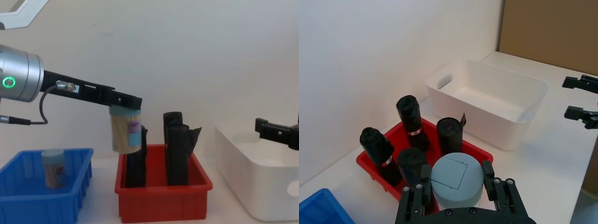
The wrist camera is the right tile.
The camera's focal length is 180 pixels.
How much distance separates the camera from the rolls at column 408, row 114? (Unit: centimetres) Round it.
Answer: approximately 36cm
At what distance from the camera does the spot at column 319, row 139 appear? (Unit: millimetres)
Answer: approximately 408mm
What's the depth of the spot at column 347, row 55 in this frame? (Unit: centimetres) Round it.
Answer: approximately 39cm
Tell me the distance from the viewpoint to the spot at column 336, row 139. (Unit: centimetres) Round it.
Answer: approximately 44cm
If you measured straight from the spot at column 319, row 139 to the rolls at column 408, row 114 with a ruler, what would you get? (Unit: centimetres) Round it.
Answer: approximately 22cm
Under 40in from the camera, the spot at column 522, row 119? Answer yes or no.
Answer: yes
